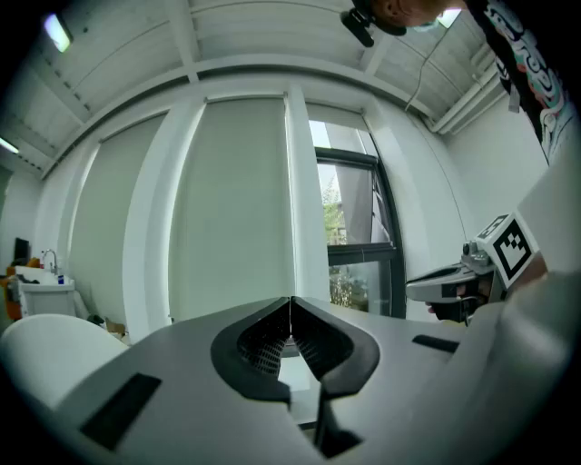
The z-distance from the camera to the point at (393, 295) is 99.5 centimetres.
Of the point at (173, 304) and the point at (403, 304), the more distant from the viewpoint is the point at (403, 304).
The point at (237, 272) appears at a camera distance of 75.2 centimetres.
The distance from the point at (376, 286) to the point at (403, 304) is 30.0 centimetres.
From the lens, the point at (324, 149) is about 112.5 centimetres away.
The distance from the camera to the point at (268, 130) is 95.1 centimetres.
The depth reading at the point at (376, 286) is 113.5 centimetres.
